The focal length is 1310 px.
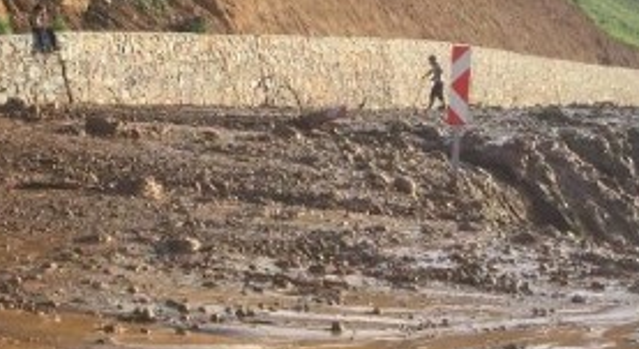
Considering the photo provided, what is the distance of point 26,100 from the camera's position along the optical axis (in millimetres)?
17151

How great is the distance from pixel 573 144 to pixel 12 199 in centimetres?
1201

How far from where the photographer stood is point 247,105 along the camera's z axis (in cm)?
2226

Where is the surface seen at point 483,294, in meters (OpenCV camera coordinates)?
(1.31, 0.97, 10.70)

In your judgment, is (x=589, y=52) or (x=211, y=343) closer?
(x=211, y=343)

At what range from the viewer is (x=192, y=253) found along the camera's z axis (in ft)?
33.7

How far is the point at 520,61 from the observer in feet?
111

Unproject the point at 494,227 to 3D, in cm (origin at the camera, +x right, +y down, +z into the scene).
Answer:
(183, 56, 1398)

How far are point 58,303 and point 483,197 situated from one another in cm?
844

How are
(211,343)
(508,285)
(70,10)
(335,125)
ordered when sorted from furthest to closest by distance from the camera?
(70,10), (335,125), (508,285), (211,343)

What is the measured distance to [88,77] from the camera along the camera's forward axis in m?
18.6

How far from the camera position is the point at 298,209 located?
1271 cm

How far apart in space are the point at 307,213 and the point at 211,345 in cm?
451

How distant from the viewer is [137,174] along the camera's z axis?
1265 cm

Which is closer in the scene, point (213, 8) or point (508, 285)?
point (508, 285)

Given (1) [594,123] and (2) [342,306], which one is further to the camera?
(1) [594,123]

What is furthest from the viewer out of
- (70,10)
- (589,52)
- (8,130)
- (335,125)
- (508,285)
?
(589,52)

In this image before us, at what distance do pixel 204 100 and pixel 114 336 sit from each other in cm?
1324

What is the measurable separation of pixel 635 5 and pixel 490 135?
46280 millimetres

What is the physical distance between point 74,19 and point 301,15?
820 cm

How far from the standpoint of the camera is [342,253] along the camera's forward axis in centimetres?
1114

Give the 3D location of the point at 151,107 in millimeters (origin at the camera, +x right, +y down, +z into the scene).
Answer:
(-2492, -991, 19347)

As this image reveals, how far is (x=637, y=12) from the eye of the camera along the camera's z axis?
62.1 meters
